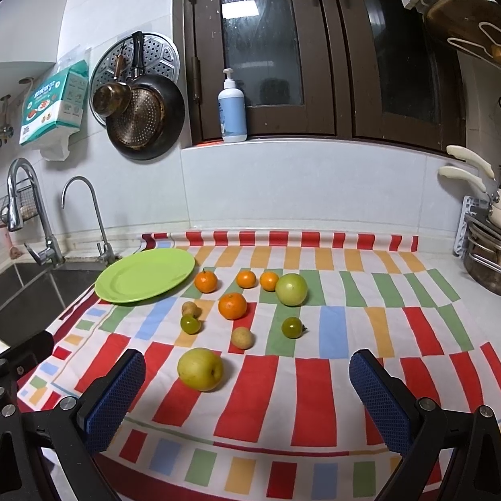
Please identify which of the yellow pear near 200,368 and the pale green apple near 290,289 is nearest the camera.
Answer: the yellow pear
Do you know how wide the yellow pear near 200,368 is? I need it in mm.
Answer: ~51 millimetres
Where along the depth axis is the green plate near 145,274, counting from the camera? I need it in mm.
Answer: ~503 millimetres
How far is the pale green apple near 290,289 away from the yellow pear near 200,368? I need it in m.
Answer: ~0.183 metres
